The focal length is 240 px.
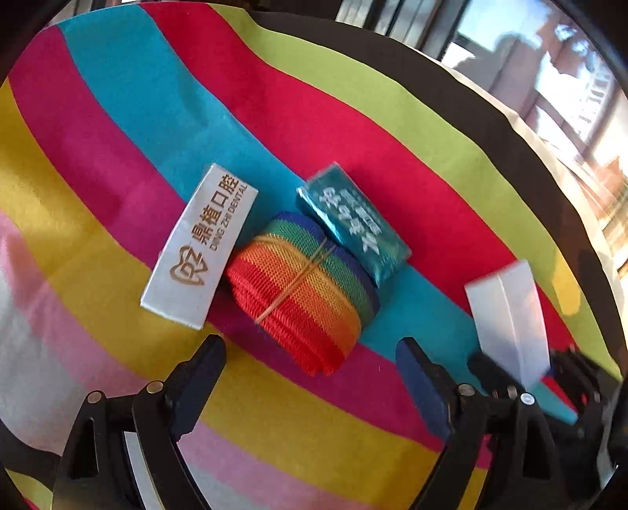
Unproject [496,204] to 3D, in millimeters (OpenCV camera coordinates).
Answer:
(150, -51, 149)

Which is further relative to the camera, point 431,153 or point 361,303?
point 431,153

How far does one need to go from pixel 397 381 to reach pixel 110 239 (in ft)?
0.594

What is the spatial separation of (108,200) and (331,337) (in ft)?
0.450

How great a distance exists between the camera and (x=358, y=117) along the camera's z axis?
15.0cm

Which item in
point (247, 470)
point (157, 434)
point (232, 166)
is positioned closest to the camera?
point (157, 434)

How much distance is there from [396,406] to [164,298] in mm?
136

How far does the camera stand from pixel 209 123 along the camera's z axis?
124 millimetres

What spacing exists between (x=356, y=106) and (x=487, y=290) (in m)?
0.153

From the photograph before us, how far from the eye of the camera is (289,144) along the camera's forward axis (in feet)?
0.469

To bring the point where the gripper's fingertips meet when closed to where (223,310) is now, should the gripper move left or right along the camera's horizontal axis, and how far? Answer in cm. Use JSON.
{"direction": "left", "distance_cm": 4.2}

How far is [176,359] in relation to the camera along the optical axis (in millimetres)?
97

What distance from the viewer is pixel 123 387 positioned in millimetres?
80

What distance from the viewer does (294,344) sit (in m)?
0.089

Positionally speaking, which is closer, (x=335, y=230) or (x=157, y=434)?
(x=157, y=434)

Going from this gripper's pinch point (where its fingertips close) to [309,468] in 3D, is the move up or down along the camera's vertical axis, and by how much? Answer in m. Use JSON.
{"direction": "down", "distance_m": 0.072}

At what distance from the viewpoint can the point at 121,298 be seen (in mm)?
91

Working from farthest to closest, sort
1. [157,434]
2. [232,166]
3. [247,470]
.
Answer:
[232,166] > [247,470] > [157,434]

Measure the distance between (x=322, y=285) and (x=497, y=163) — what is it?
195 millimetres

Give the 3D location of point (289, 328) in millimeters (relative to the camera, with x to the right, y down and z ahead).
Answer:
(-8, 23, 89)

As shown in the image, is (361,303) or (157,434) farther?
(361,303)

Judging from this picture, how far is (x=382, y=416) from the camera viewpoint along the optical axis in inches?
4.67

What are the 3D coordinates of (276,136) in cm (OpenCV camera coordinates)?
(-2.3, -8.5, 14.1)

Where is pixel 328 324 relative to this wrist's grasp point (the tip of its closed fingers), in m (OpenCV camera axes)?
(0.007, -0.012, -0.036)

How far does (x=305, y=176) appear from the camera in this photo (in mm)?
143

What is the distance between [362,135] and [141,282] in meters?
0.163

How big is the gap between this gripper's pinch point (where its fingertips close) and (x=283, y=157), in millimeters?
106
